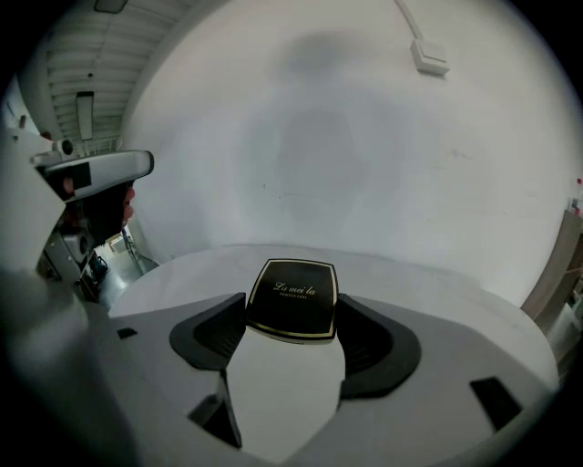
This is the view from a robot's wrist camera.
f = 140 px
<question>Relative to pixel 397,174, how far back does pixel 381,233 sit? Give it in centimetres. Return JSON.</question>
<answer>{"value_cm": 7.3}</answer>
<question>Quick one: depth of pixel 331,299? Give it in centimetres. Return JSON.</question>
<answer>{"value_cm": 10.2}</answer>
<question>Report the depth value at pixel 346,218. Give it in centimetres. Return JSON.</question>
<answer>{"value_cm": 38.7}</answer>
